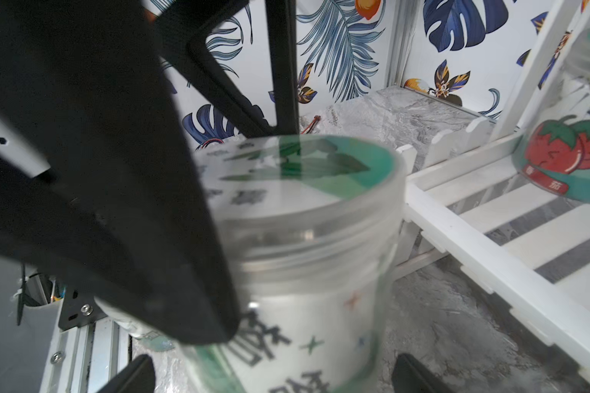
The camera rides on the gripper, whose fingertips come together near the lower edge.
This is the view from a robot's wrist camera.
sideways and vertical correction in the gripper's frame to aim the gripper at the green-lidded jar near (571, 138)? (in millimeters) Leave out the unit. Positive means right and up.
(200, 58)
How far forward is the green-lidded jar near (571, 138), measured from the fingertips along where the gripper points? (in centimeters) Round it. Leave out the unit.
12
